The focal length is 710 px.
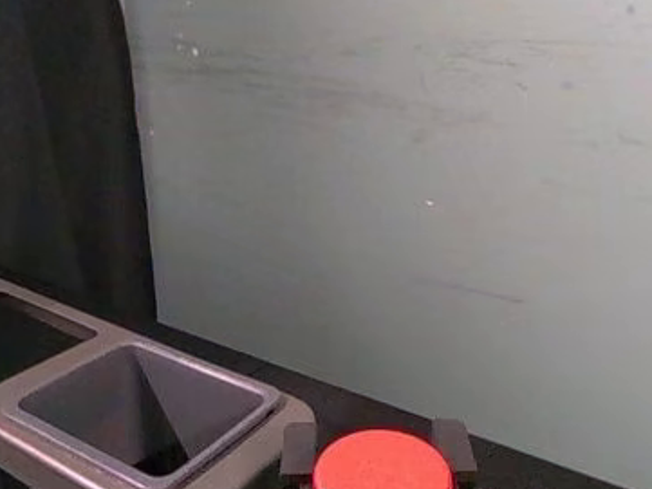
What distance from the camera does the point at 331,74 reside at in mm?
770

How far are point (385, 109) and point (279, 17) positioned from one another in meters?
0.16

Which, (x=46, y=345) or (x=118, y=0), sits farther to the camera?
(x=118, y=0)

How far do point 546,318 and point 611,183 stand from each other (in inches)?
6.24

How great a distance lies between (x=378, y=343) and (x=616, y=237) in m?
0.31

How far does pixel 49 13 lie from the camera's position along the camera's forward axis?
2.770ft

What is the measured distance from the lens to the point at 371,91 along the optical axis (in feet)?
2.46

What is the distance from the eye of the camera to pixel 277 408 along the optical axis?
0.684ft

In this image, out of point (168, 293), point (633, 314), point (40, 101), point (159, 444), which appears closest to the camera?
point (159, 444)

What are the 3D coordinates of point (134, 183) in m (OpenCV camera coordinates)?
(-0.257, -0.084, 0.953)

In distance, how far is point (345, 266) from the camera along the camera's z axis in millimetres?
845

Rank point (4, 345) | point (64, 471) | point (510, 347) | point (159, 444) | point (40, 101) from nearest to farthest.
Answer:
point (64, 471) < point (159, 444) < point (4, 345) < point (510, 347) < point (40, 101)

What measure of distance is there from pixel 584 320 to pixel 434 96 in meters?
0.27

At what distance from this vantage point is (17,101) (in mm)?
865

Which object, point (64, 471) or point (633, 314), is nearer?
point (64, 471)

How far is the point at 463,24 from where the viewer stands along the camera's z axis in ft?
2.21

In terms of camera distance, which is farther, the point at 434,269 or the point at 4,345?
the point at 434,269

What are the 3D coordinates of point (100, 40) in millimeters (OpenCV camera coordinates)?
(-285, -258, 878)

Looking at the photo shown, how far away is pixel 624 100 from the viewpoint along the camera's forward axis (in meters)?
0.62

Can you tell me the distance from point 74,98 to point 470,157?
511mm

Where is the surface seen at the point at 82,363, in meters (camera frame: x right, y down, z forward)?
(-0.076, 0.037, 0.224)

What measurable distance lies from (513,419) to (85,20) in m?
0.69

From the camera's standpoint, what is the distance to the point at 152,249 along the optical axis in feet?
3.34
